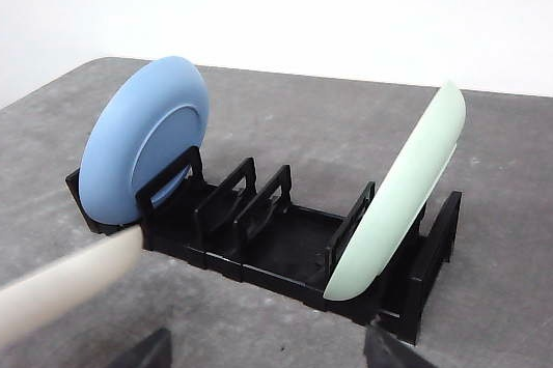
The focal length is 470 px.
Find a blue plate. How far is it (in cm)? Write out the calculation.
Location: (157, 114)
Edge pixels: (83, 206), (198, 71)
Size in pixels = √((198 - 83)² + (206 - 71)²) = 177 px
True size ≈ 17.2 cm
Distance = focal length · true size / size in pixels = 470 · 17.2 / 177 = 45.7 cm
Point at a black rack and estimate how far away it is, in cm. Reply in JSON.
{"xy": [238, 231], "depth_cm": 43.0}
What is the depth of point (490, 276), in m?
0.434
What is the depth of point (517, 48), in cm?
63.2
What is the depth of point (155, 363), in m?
0.108
